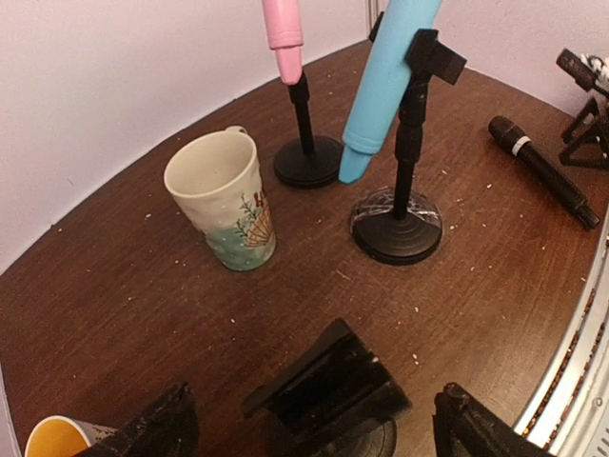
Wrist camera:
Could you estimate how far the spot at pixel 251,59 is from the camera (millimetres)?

About 633 millimetres.

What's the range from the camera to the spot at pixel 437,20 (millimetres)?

About 665 millimetres.

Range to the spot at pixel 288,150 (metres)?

About 0.46 metres.

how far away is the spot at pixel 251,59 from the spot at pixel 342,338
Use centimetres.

About 70 centimetres.

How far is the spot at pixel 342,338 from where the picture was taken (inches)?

About 4 inches.

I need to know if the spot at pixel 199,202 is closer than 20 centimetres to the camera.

No.

